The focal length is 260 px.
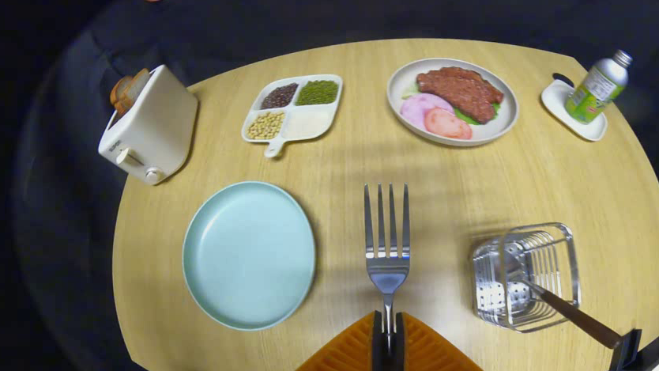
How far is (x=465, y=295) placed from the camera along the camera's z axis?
0.23 m

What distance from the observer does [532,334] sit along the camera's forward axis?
0.18 metres

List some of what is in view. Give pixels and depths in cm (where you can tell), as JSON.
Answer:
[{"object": "cream toaster", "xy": [151, 126]}, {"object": "green bottle", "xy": [596, 87]}, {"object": "brown handle", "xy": [578, 319]}, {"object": "wire cutlery holder", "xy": [526, 276]}, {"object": "light blue plate", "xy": [248, 255], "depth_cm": 32.0}, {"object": "metal fork", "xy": [389, 275], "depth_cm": 13.3}]

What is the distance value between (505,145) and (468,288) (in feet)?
0.77

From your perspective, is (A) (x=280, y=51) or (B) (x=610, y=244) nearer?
(B) (x=610, y=244)

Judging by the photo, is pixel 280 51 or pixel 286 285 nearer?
pixel 286 285

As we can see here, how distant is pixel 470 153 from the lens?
310mm

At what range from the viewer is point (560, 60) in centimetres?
37.3

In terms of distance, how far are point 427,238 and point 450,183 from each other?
0.287 ft

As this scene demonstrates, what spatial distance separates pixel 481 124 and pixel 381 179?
17.9 cm

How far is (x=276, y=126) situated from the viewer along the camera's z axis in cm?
40.7

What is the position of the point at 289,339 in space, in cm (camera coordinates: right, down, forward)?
(-6.2, 21.0, 26.3)

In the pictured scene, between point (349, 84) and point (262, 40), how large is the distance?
0.38m

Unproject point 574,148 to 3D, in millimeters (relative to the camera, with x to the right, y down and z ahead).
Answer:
(378, -85, 270)

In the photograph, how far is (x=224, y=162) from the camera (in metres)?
0.42

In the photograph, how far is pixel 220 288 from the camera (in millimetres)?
306

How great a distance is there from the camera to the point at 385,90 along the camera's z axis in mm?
406
